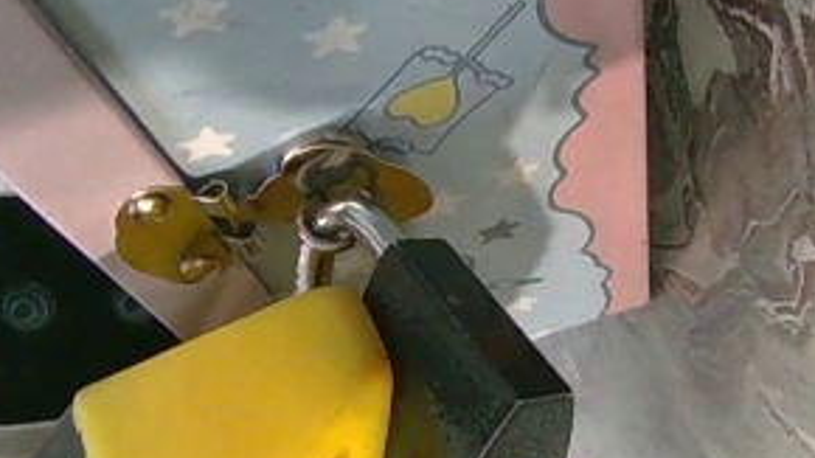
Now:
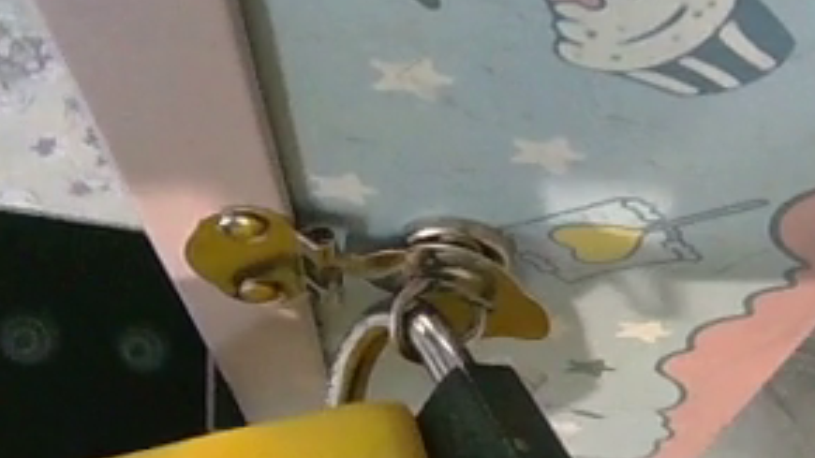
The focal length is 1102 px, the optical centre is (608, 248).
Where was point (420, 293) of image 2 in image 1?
moved
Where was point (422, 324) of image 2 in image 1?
moved
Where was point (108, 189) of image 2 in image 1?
hidden
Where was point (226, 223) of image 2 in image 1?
moved
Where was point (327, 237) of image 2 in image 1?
moved
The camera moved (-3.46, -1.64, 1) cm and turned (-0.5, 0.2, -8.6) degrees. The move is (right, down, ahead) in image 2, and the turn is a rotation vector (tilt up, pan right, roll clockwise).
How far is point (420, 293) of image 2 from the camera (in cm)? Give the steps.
In image 1: it moved, so can't triangulate
Estimated depth ≈ 11.6 cm
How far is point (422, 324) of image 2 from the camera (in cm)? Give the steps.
In image 1: it moved, so can't triangulate
Estimated depth ≈ 11.6 cm
